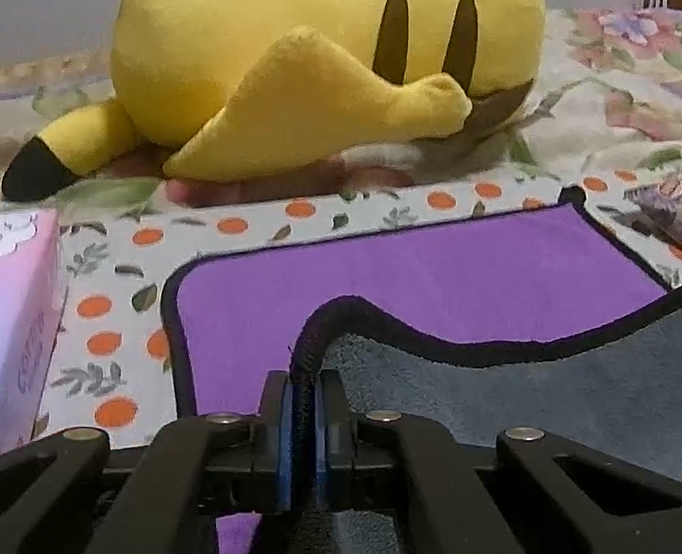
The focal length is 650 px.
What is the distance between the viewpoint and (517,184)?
481mm

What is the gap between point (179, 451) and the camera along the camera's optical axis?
9.1 cm

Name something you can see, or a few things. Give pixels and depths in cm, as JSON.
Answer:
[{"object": "towel", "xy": [425, 282], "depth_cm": 37.3}]

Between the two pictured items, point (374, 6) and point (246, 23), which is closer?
point (246, 23)

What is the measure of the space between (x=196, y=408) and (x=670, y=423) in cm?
20.1

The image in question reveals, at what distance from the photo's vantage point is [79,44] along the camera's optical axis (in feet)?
4.60

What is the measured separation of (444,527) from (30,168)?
19.87 inches

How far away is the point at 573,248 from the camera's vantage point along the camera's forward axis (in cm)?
40.5

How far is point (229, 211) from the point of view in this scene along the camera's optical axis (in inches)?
17.40

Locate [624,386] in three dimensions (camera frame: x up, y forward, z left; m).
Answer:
(-0.042, 0.227, -0.108)

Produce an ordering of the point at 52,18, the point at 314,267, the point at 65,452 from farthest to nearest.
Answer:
1. the point at 52,18
2. the point at 314,267
3. the point at 65,452

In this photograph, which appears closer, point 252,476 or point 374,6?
point 252,476

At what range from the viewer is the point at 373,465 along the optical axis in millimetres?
100

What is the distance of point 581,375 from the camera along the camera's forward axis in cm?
22.7

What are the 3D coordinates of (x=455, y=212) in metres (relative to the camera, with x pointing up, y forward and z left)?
(0.044, 0.445, -0.079)

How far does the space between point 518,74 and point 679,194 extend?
0.616ft

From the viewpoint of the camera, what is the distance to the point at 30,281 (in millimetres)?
278

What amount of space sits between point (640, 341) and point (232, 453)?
0.633 feet
